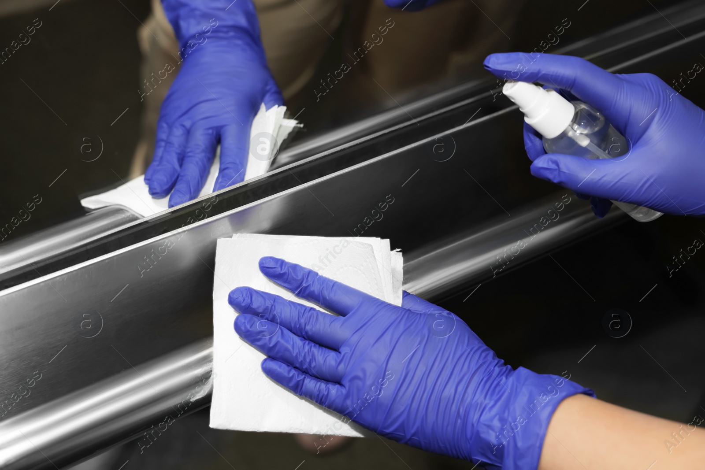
<question>Between the white spray nozzle at (x=541, y=107) and the surface at (x=662, y=201), which is nearer the lens? Answer in a sentence.</question>
<answer>The white spray nozzle at (x=541, y=107) is in front.</answer>
<question>Compute the depth of the spray bottle at (x=573, y=131) in camera coordinates. Use centimetres. A rough figure will do. Tell me briefly.</question>
<answer>About 37 centimetres from the camera.</answer>
<question>How far is the surface at (x=70, y=292) from me, looking through this camera, in centimetres? A rough figure will do. Tell me briefly.</question>
<answer>36 centimetres.</answer>
<question>What's the distance from my viewpoint to the surface at (x=636, y=171), in centimetres? A rough figure will do. Answer in a sentence.</question>
<answer>I'd say 37 centimetres.</answer>
